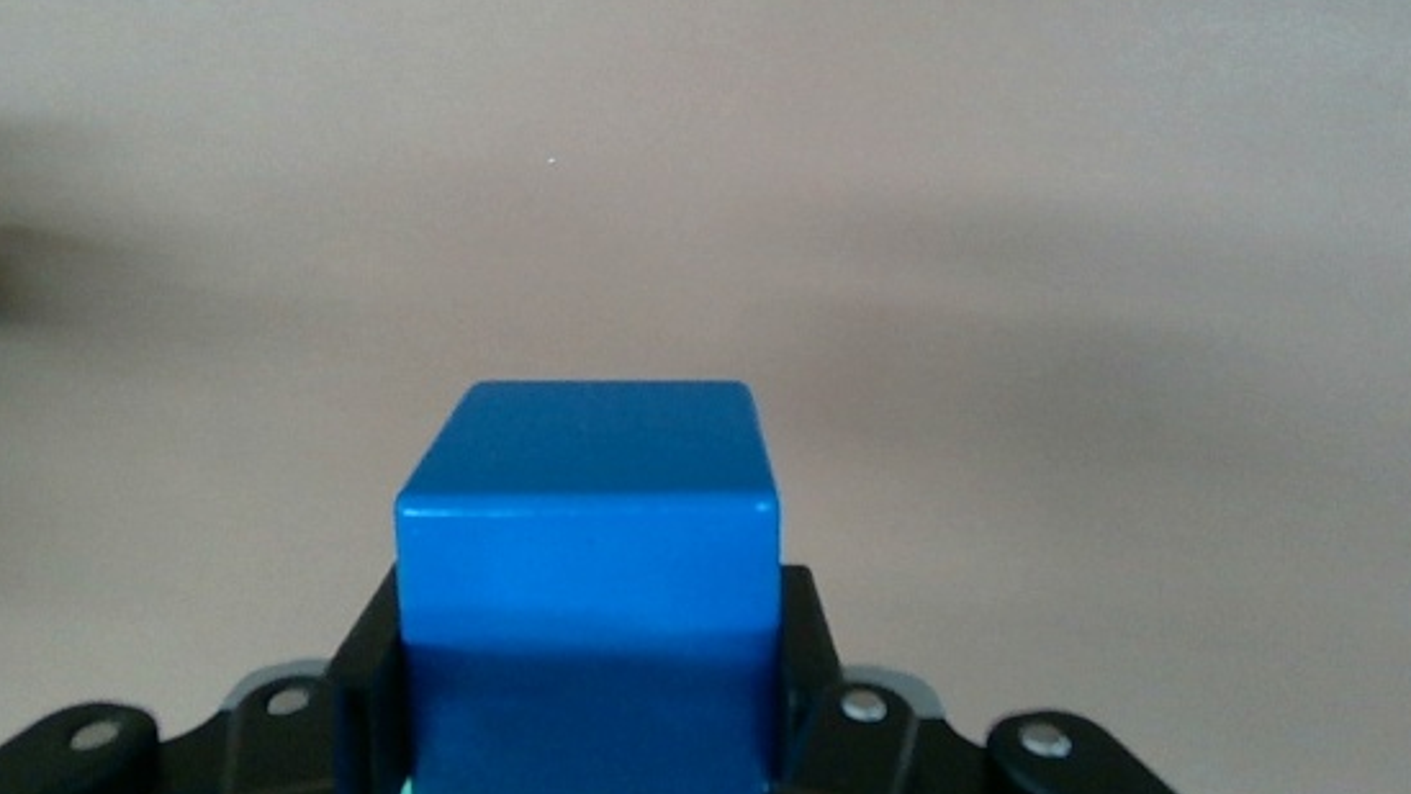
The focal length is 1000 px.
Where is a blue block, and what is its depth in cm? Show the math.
Location: (584, 525)
Endpoints: (402, 610), (780, 610)
Apparent size = 780 - 402 = 378 px
Real size ≈ 4.8 cm
Depth = focal length * real size / apparent size = 1000 * 4.8 / 378 = 12.7 cm
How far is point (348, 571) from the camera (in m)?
0.55
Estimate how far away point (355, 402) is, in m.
0.52
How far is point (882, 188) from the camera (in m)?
0.49
